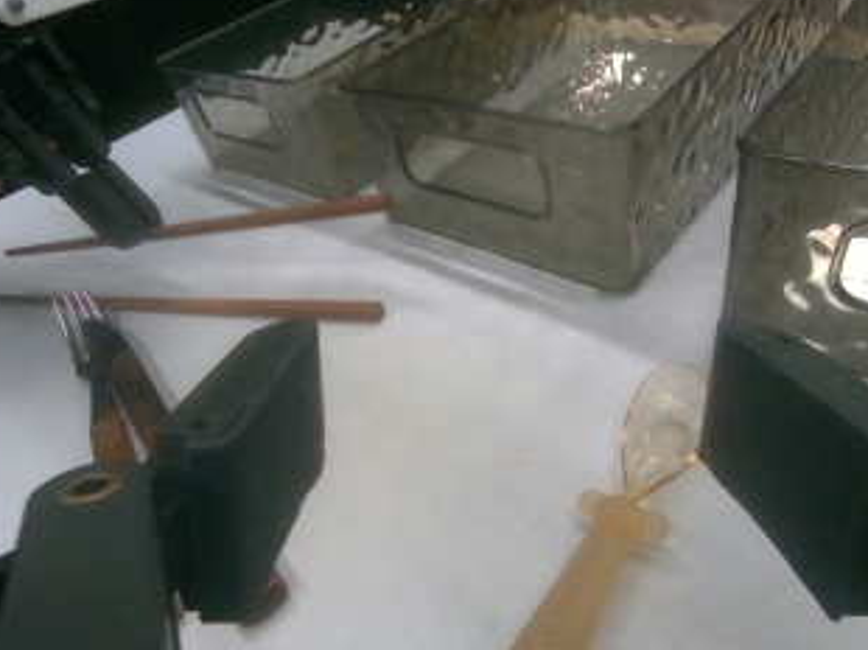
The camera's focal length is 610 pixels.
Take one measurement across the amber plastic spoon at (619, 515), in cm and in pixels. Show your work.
Actual span ≈ 2.7 cm
Edges: (580, 498), (662, 534)
Apparent span = √((662 − 580)² + (534 − 498)²) = 90 px
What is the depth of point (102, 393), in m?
0.262
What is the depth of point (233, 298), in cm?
31.3
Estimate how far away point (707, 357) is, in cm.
22.6
